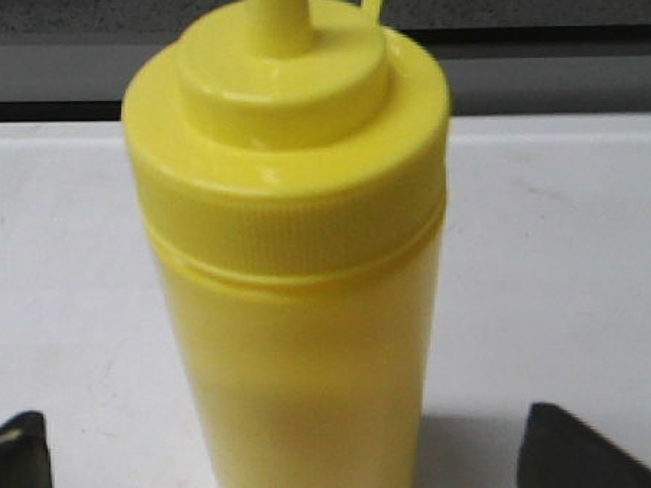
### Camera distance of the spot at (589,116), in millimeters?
394 mm or so.

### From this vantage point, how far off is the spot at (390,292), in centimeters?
13.2 cm.

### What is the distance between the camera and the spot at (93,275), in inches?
I'd estimate 12.5 in.

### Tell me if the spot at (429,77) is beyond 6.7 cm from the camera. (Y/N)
Y.

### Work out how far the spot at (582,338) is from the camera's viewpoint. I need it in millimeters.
That's 289 mm.

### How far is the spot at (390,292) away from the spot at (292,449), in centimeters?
~5.5 cm

